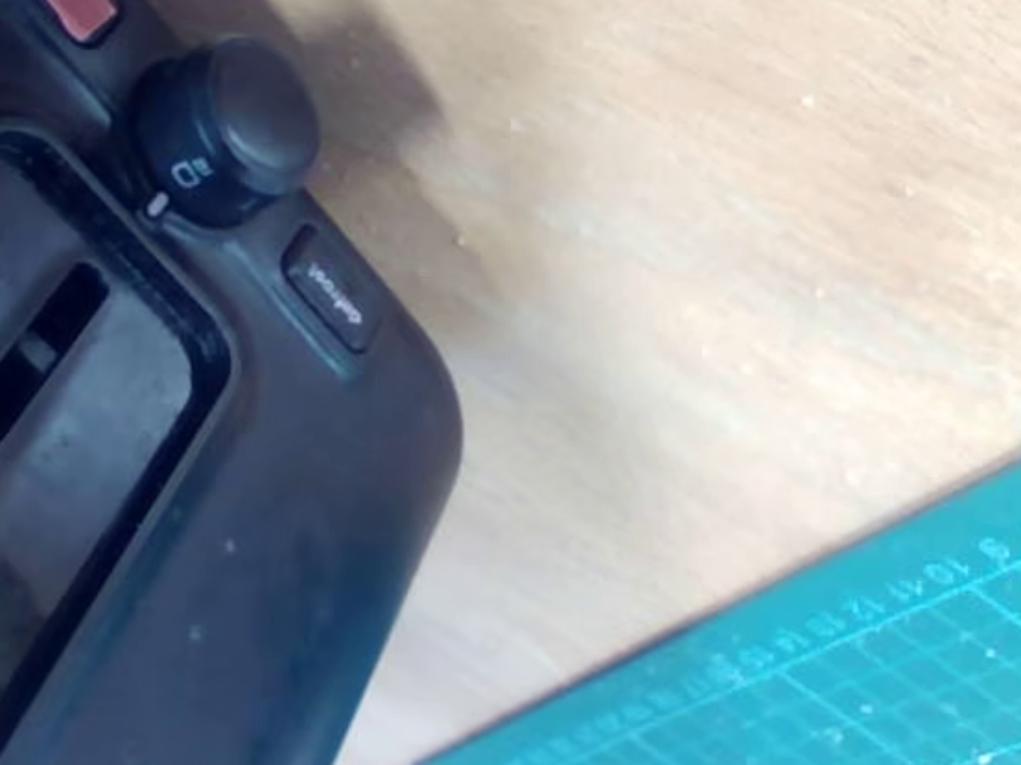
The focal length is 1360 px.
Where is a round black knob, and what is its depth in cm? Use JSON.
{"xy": [227, 133], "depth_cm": 27.6}
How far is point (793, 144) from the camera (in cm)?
30.0
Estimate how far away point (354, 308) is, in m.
0.318
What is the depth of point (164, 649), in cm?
25.3
